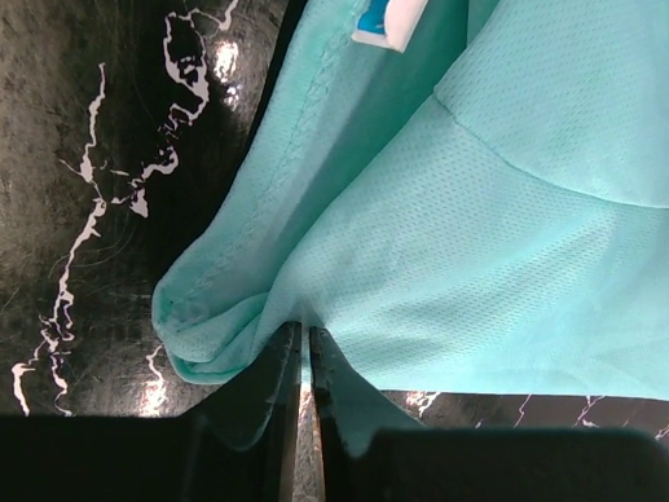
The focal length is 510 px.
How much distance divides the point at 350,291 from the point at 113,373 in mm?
70

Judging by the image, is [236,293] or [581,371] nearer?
[236,293]

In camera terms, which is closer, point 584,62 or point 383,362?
point 584,62

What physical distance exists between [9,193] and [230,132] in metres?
0.049

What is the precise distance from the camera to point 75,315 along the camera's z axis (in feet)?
0.405

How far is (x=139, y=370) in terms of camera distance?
13.8 cm

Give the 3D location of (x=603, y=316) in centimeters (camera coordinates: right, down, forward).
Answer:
(9.4, 2.3, 18.0)

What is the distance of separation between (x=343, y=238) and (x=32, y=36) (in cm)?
7.7

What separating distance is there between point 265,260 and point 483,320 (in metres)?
0.069

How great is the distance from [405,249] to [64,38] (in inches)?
3.47

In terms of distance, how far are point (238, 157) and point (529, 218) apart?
7.7cm

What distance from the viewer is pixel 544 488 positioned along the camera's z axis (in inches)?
1.24

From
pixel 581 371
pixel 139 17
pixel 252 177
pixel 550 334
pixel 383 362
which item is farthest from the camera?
pixel 581 371

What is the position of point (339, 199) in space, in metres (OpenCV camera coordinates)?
(0.001, -0.012, 0.125)

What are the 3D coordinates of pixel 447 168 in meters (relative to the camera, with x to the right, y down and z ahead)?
(0.026, -0.019, 0.120)

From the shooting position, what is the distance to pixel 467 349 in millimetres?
158

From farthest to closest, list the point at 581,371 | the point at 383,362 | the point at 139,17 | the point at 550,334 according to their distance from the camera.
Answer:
1. the point at 581,371
2. the point at 550,334
3. the point at 383,362
4. the point at 139,17

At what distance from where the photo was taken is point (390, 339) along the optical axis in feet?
0.488

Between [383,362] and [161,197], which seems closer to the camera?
[161,197]

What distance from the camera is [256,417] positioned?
0.081 metres

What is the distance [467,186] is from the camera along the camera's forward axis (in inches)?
4.90

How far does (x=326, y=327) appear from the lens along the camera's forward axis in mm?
140

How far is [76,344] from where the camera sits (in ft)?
0.418
